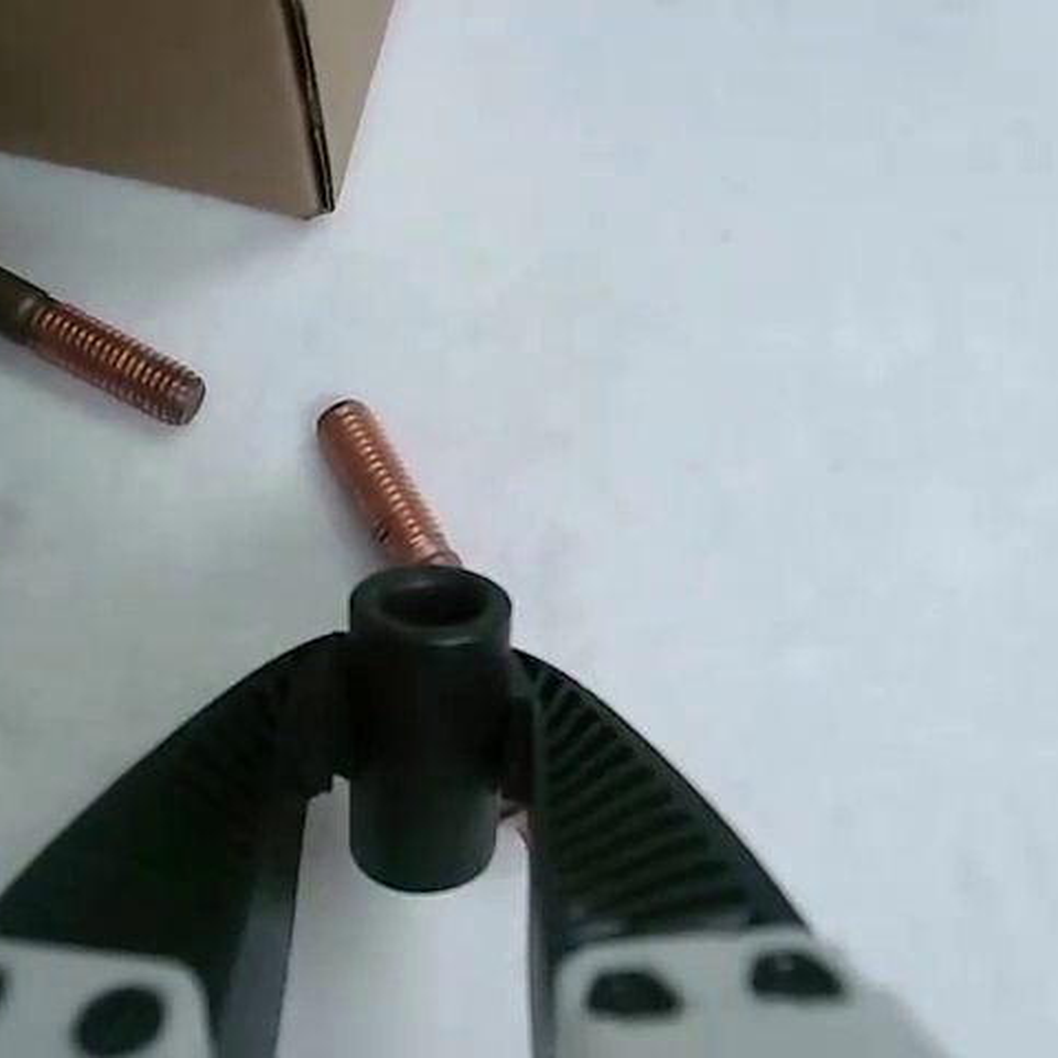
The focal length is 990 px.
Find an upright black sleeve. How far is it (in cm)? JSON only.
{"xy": [430, 739], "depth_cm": 12.0}
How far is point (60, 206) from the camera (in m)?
0.171
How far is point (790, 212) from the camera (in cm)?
17.3
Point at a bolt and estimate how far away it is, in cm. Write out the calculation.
Location: (384, 481)
Endpoints: (356, 508), (411, 476)
Span in pixels = sqrt((411 - 356)**2 + (508 - 476)**2) = 64 px
Real span ~ 1.0 cm
Depth = focal length * real span / span in pixels = 990 * 1.0 / 64 = 15.5 cm
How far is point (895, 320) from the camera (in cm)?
16.9
